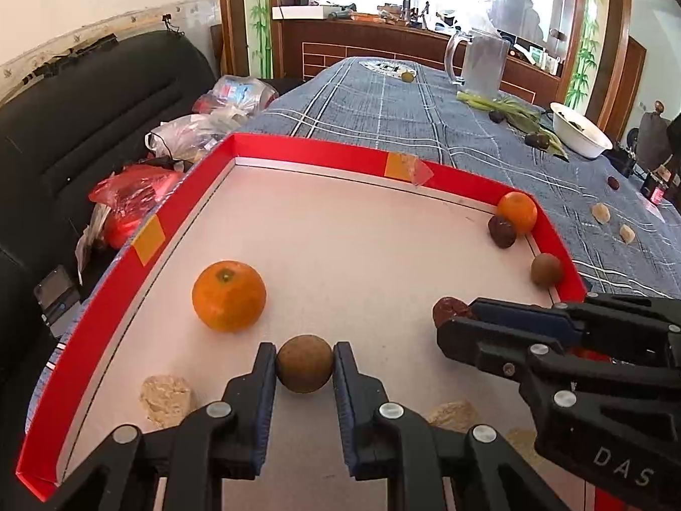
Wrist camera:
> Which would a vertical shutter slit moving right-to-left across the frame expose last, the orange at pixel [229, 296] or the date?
The orange.
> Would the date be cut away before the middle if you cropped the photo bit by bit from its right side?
Yes.
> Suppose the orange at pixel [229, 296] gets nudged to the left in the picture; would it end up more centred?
No.
